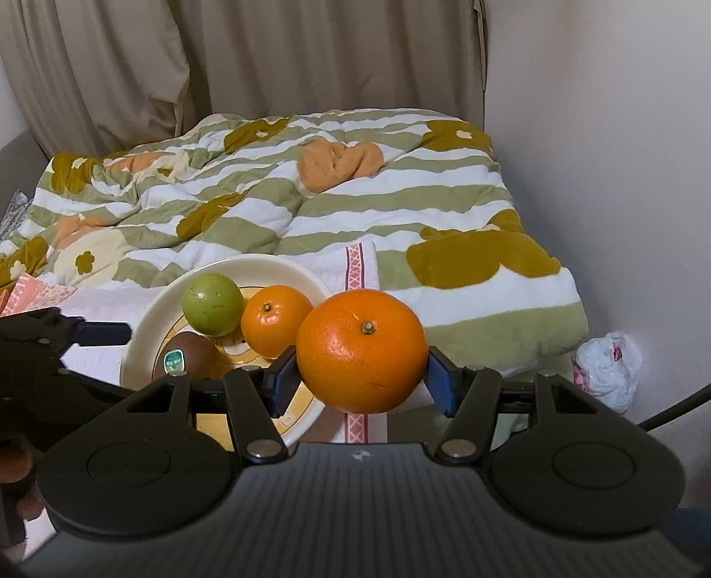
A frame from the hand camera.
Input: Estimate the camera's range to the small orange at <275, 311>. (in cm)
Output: 23.3 cm.
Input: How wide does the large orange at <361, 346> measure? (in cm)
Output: 5.0 cm.
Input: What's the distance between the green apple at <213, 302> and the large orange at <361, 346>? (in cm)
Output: 18.0 cm.
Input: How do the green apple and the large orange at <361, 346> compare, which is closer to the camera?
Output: The large orange.
